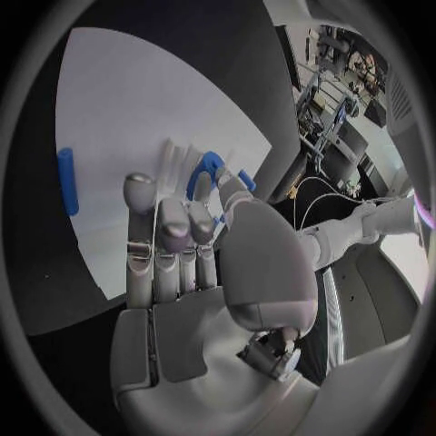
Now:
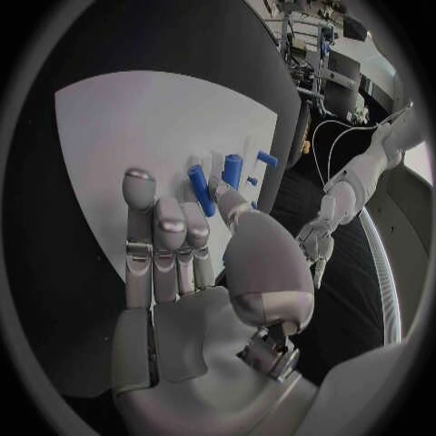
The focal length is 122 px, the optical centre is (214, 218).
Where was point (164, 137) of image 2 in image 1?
[150, 110]
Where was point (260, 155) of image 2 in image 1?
[241, 174]
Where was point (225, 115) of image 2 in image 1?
[216, 120]
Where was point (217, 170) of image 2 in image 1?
[190, 165]
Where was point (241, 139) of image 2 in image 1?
[226, 150]
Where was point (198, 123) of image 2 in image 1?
[186, 114]
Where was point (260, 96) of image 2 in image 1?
[259, 121]
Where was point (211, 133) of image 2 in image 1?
[196, 129]
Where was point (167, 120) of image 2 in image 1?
[158, 96]
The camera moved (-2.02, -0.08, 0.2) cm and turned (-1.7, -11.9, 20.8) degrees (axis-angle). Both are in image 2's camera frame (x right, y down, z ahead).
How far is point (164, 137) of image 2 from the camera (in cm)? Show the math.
Match in image 1: (150, 110)
Lens distortion: too large to triangulate
Estimated depth ~ 9.5 cm
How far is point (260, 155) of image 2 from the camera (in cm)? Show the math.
Match in image 1: (241, 174)
Lens distortion: too large to triangulate
Estimated depth ~ 22.7 cm
